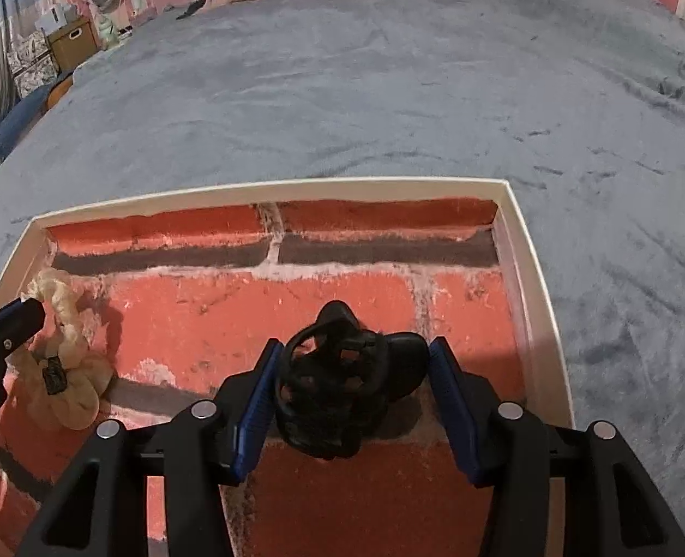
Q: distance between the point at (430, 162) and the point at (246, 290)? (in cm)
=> Around 14.1 cm.
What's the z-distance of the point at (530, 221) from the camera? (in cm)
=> Around 17.3 cm.
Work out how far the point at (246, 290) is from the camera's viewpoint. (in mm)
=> Around 164 mm.
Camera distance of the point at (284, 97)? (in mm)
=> Around 281 mm.
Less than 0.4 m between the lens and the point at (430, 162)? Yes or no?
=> Yes.
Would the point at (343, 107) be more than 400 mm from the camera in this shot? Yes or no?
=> No.
